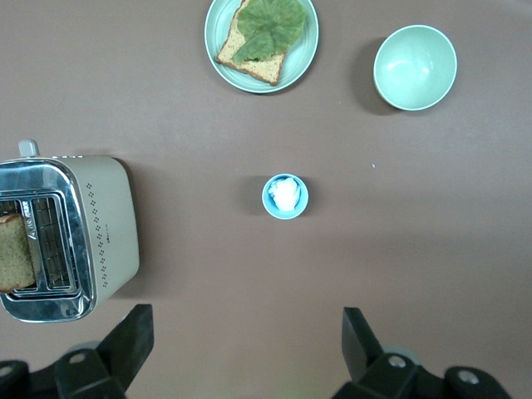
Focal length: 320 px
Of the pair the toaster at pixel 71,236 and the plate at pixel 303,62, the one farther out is the plate.
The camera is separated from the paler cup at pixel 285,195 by 58.7 cm.
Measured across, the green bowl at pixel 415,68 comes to 13.6 cm.
